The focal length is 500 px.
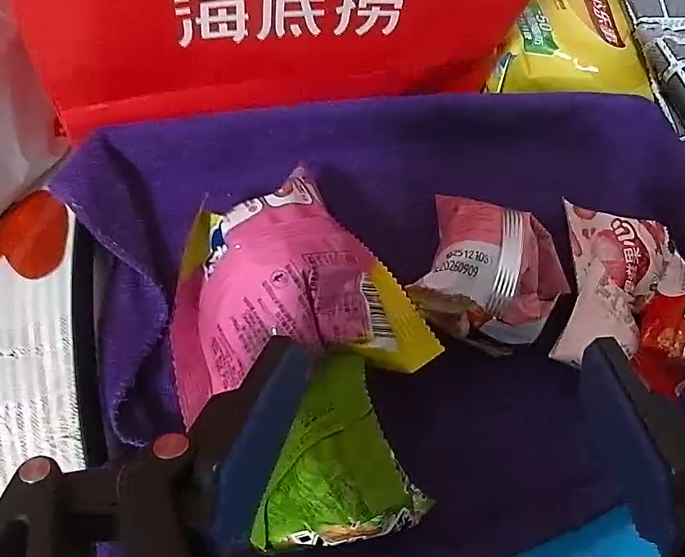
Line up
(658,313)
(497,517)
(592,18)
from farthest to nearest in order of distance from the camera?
(592,18) > (658,313) > (497,517)

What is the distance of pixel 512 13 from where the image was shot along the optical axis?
20.1 centimetres

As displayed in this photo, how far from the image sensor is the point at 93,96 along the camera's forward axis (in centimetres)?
19.9

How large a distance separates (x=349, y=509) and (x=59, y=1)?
20.3cm

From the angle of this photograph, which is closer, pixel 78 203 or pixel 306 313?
pixel 306 313

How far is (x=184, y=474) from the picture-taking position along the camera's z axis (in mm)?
77

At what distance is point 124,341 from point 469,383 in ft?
0.488

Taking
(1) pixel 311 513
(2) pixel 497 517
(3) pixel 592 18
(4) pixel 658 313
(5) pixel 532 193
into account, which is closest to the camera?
(1) pixel 311 513

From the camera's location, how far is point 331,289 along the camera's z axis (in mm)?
173

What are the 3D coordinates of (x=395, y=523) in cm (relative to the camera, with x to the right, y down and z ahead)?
(1.4, 8.4, 15.7)

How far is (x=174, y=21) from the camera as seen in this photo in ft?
0.572

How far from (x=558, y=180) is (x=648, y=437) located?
0.216 meters

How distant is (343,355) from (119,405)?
0.299ft

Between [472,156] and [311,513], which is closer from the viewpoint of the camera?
[311,513]

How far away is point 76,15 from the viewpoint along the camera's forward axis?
0.157 meters

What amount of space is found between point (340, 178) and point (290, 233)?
3.49 inches

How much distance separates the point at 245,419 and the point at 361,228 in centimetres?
16.3

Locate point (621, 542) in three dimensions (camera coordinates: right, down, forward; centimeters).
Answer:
(9.0, 9.6, 13.8)

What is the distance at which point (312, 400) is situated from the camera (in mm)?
163

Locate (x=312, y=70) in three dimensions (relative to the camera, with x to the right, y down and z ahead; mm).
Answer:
(-16, -93, 215)

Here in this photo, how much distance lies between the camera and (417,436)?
0.671 feet

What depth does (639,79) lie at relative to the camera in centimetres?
28.2

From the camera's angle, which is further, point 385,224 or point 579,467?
point 385,224
